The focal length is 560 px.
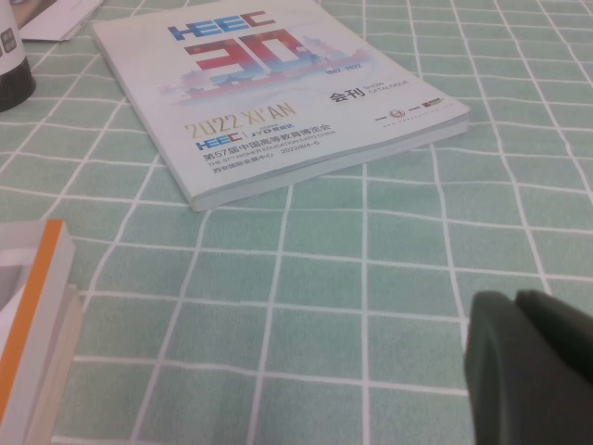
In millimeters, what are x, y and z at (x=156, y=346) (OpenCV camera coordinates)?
(-64, 57, 270)

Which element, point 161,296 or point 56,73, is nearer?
point 161,296

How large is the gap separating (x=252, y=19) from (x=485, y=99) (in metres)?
0.241

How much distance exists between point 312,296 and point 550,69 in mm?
339

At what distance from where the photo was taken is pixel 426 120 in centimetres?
40.0

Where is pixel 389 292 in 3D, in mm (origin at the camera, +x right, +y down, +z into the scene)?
(53, 34, 296)

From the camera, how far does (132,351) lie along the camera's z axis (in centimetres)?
26.8

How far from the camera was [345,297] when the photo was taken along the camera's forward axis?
0.294 m

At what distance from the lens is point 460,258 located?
0.315 meters

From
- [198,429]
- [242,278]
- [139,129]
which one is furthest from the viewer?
[139,129]

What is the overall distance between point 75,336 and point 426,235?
0.198m

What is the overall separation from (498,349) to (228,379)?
0.181 metres

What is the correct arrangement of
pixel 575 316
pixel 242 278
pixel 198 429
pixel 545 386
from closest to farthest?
pixel 545 386
pixel 575 316
pixel 198 429
pixel 242 278

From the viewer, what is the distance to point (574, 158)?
38.8 cm

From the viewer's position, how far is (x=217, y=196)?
0.346 meters

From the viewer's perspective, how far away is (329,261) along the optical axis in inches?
12.30

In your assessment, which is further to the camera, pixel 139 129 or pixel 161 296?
pixel 139 129

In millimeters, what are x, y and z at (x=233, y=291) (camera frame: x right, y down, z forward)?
(-29, 33, 297)

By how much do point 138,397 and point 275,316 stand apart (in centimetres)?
7.5

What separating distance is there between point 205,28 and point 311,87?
6.05 inches

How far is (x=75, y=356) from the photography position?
0.874 ft

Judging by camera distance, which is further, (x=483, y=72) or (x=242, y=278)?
(x=483, y=72)

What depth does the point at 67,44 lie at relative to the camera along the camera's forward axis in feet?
1.727
